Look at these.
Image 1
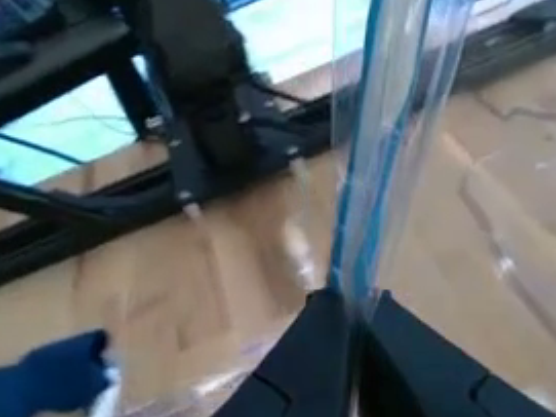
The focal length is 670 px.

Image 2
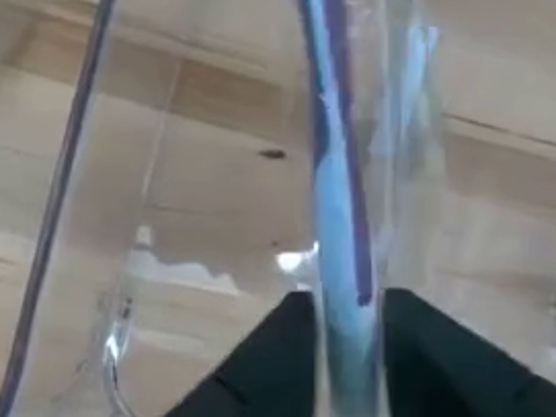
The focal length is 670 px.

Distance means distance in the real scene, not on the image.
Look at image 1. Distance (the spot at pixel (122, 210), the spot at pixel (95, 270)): 6.2 cm
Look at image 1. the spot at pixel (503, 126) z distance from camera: 57.6 cm
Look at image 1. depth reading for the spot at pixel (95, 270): 61.6 cm
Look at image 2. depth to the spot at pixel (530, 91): 19.3 cm
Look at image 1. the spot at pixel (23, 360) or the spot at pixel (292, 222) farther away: the spot at pixel (292, 222)
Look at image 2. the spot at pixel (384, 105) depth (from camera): 18.4 cm
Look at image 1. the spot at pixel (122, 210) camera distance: 63.8 cm
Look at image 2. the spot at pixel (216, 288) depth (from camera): 19.2 cm
